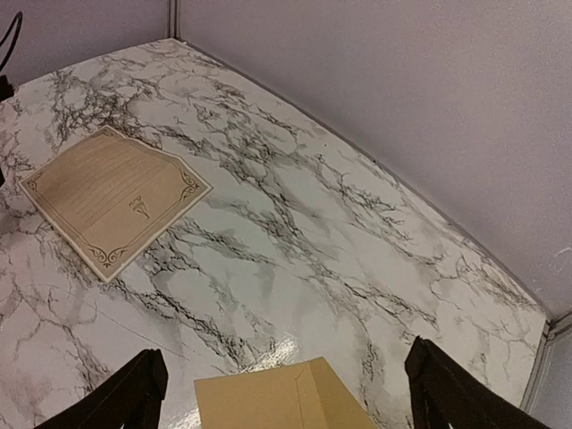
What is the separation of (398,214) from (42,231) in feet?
1.61

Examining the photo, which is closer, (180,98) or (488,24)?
(488,24)

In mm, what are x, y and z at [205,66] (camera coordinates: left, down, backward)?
(174, -346, -662)

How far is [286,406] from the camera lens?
243 millimetres

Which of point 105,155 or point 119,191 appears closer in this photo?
point 119,191

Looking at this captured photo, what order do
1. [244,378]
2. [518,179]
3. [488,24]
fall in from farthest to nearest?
[518,179], [488,24], [244,378]

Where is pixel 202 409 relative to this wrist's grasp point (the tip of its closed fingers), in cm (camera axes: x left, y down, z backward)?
(6.8, 12.1, -13.5)

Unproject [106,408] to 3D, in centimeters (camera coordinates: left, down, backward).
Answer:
(4.3, 4.9, -5.9)

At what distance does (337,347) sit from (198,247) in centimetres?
18.6

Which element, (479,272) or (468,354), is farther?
(479,272)

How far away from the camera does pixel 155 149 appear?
0.44 m

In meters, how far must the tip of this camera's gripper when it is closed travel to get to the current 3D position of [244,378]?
0.19

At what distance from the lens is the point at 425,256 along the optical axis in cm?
38.8

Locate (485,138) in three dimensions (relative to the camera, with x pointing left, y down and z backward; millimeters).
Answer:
(-301, -107, -371)

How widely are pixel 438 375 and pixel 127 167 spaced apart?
0.44m

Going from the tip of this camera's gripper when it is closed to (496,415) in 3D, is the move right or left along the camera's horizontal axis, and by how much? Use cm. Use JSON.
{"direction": "right", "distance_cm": 5.1}

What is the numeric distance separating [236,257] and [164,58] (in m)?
0.60

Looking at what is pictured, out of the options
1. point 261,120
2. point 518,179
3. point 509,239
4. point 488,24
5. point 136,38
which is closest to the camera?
point 488,24

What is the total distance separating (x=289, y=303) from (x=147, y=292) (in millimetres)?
148

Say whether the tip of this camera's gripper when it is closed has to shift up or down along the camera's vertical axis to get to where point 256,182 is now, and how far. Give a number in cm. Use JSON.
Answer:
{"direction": "up", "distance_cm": 9.3}

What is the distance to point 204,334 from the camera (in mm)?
277

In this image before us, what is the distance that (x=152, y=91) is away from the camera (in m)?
0.56

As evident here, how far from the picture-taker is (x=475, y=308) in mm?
343

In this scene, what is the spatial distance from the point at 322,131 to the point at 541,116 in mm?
368

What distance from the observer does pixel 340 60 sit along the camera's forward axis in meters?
0.49

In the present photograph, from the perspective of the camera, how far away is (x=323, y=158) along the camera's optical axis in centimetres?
48.8

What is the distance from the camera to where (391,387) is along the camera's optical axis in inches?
10.47
